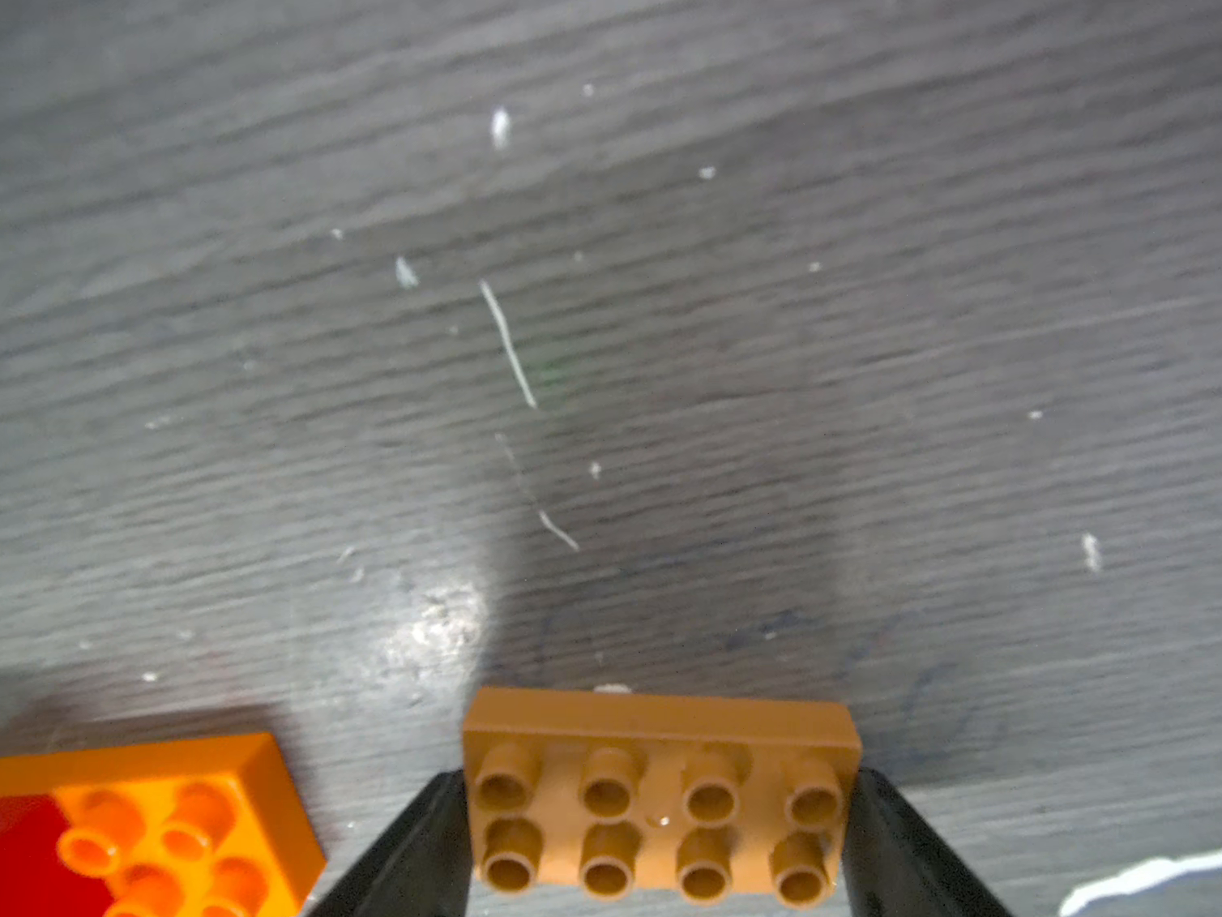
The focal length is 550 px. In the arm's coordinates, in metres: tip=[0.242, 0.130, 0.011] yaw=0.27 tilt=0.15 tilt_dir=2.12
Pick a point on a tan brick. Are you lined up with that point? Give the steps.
Tan brick: pixel (658, 786)
Going straight down, the gripper lands at: (677, 795)
Offset right in the picture ≈ -0.003 m
Offset up in the picture ≈ 0.007 m
Picture right, in the arm's axes = (cos(yaw), sin(yaw)) = (cos(0.27), sin(0.27)) = (0.964, 0.267)
Picture up, in the arm's axes = (-sin(yaw), cos(yaw)) = (-0.267, 0.964)
Move = offset right * picture right + offset up * picture up = -0.003 * (0.964, 0.267) + 0.007 * (-0.267, 0.964) = (-0.005, 0.006) m
Goal = tip + move = (0.242, 0.130) + (-0.005, 0.006) = (0.237, 0.136) m
Distance to move = sqrt((-0.005)^2 + 0.006^2) = 0.008 m
Lined up (within 0.02 m)? 0.008 < 0.02, so yes
